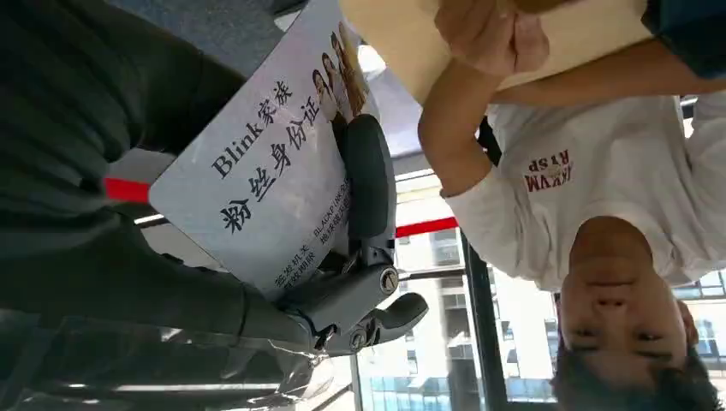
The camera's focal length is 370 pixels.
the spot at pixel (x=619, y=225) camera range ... 61 centimetres
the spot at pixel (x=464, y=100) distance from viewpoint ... 48 centimetres
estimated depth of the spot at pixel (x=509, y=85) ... 57 centimetres
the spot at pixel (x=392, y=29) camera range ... 39 centimetres
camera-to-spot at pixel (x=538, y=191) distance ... 71 centimetres
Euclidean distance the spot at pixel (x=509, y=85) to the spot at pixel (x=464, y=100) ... 14 centimetres
